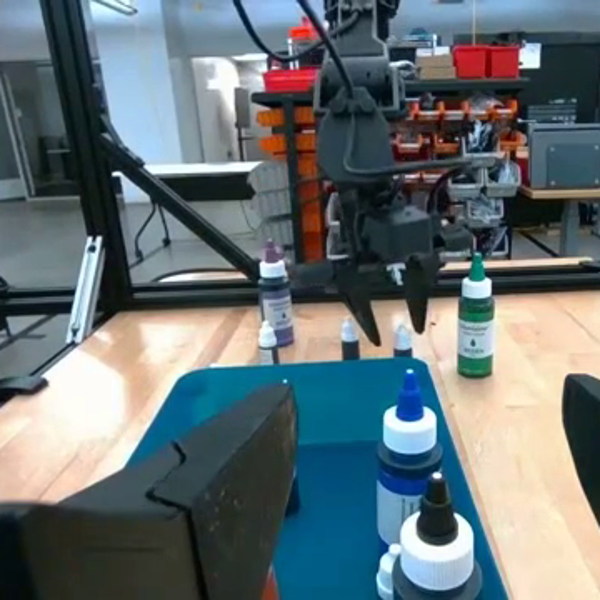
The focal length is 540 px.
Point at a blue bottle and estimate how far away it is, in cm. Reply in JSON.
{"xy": [409, 449], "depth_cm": 26.8}
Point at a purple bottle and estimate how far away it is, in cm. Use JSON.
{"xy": [275, 302], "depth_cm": 60.5}
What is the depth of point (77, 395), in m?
0.528
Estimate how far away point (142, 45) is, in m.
4.231
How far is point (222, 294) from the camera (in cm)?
77.2
